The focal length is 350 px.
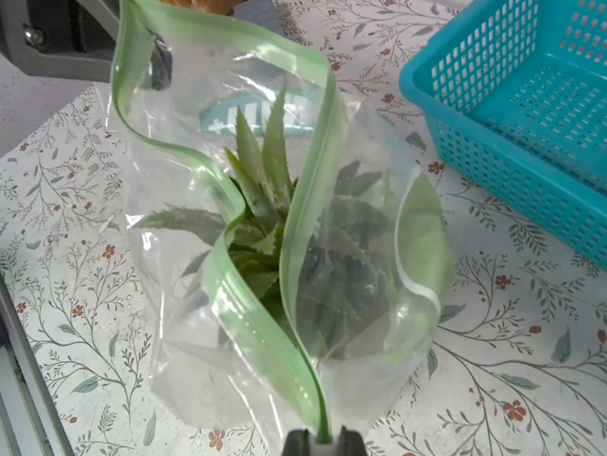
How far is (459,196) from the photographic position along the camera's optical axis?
0.380m

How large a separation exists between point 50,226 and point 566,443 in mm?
661

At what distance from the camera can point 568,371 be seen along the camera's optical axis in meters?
0.272

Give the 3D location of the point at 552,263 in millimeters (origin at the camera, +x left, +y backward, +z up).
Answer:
(-237, -318, -32)

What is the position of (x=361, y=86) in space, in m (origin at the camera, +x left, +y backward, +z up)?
(-0.084, -0.507, 0.185)

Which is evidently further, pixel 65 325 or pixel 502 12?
pixel 65 325

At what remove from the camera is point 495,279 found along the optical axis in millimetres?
326

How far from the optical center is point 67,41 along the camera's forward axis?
0.593 ft

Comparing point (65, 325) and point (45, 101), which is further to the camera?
point (45, 101)

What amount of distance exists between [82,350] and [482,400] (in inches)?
17.01

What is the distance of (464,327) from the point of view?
0.312m

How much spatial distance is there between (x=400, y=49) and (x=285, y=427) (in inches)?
20.71

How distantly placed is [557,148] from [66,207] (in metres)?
0.656

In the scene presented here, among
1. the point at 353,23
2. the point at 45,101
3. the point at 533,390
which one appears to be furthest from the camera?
the point at 45,101

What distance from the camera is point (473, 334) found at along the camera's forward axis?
307 mm

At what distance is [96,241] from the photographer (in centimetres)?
49.8

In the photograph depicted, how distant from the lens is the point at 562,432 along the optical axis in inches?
9.99

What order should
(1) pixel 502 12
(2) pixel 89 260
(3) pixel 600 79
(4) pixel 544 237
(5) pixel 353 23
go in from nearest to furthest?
1. (4) pixel 544 237
2. (1) pixel 502 12
3. (3) pixel 600 79
4. (2) pixel 89 260
5. (5) pixel 353 23

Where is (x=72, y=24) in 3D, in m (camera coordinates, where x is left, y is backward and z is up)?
(0.108, -0.179, 0.088)

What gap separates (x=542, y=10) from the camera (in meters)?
0.403

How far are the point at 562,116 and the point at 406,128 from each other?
17.3 centimetres

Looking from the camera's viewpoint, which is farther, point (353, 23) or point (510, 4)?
point (353, 23)

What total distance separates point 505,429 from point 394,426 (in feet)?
0.293
